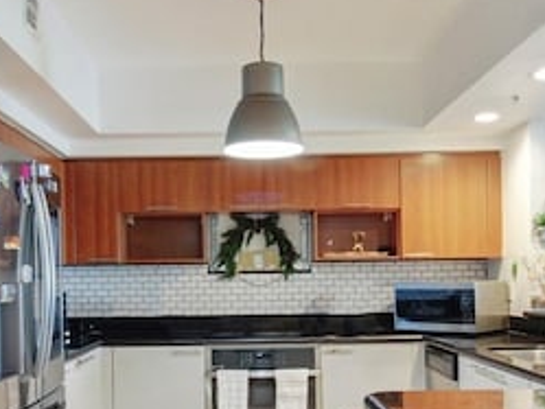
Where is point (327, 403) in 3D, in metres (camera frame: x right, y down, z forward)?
(0.35, 1.31, 4.08)

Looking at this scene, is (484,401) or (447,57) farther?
(447,57)

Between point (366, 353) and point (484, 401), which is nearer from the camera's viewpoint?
point (484, 401)

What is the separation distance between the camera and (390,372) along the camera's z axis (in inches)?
162

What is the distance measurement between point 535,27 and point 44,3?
2.13 m

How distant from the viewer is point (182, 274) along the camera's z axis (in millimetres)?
4703

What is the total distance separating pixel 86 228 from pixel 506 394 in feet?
11.9

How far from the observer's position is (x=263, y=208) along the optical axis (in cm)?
448

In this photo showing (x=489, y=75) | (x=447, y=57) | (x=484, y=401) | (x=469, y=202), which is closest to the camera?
(x=484, y=401)

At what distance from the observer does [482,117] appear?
402 centimetres

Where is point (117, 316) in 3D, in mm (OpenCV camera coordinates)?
(-1151, 836, 4640)

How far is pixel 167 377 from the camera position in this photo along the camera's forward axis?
160 inches

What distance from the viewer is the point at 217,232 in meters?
4.72

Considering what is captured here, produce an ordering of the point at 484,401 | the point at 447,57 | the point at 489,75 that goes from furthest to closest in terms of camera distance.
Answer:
the point at 447,57 > the point at 489,75 > the point at 484,401

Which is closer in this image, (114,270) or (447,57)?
(447,57)

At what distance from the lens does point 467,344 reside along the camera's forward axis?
3775mm

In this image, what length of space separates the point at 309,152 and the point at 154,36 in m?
1.33

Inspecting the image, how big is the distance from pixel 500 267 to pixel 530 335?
2.09 ft

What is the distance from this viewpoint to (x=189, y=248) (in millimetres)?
4775

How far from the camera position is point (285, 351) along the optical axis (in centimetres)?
411

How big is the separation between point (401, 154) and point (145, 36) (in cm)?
189

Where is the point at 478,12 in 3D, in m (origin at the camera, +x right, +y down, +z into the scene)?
(0.96, -0.88, 3.21)

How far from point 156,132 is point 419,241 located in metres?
1.93
